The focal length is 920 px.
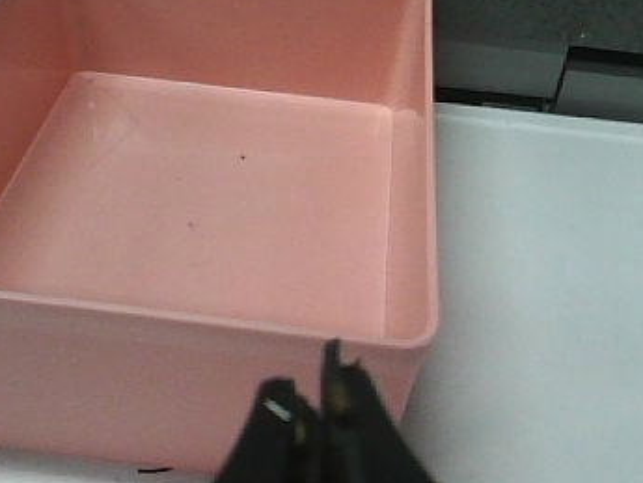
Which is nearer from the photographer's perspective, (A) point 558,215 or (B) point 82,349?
(B) point 82,349

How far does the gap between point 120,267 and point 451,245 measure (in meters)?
0.184

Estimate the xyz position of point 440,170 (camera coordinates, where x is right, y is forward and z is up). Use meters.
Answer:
(0.074, 0.573, 0.044)

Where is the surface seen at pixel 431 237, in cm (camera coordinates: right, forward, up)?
(4.3, 36.0, 0.2)

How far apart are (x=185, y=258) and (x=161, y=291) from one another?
28 millimetres

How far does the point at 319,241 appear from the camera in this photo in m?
0.512

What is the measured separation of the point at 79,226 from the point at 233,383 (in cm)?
19.6

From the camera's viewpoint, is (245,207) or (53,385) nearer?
(53,385)

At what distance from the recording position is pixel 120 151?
0.554 m

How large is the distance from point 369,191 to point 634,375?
18.0cm

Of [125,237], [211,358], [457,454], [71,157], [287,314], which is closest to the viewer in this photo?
[211,358]

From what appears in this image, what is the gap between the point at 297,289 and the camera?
1.578 feet

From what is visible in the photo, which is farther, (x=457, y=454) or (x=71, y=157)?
(x=71, y=157)

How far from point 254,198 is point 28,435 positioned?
201mm

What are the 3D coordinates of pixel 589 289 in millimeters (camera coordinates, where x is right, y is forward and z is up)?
(145, 502, -26)

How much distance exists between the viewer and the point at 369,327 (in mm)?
466

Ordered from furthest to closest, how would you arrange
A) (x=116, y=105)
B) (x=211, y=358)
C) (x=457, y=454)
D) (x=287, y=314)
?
(x=116, y=105), (x=287, y=314), (x=457, y=454), (x=211, y=358)

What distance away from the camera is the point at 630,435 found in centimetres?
43.1

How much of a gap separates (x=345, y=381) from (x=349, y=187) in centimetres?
44.4

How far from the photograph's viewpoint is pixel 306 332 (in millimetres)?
321

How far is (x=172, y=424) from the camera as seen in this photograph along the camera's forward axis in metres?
0.366

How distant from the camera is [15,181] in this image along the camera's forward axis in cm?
52.4

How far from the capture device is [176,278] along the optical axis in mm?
478
